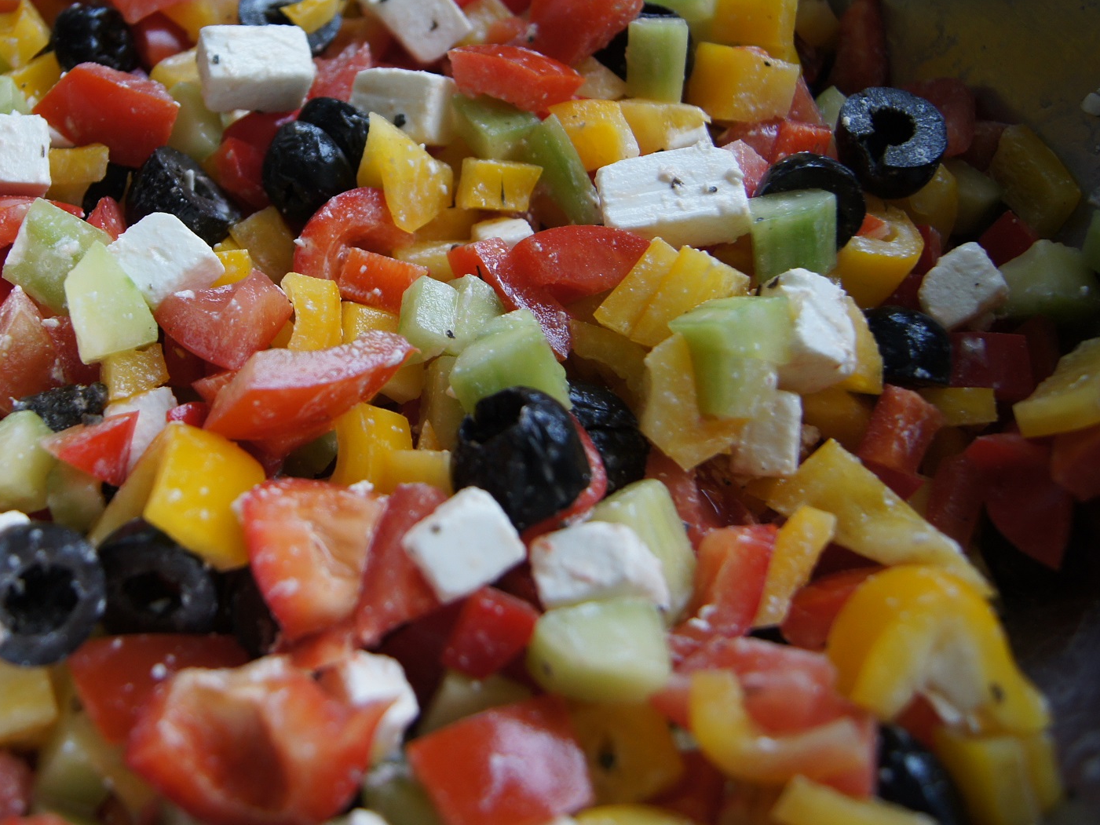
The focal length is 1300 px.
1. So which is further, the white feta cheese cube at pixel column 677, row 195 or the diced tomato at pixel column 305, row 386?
The white feta cheese cube
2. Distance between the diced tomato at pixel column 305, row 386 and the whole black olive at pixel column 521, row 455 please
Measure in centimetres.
3.4 centimetres
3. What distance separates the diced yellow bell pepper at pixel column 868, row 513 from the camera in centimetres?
20.0 centimetres
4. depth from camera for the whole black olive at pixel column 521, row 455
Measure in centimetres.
18.9 centimetres
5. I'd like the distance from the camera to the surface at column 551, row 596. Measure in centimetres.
18.3 centimetres
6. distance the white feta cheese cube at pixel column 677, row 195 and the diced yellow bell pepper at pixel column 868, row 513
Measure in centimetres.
6.3 centimetres
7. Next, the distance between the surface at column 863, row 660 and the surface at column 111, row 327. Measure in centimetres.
12.3 centimetres
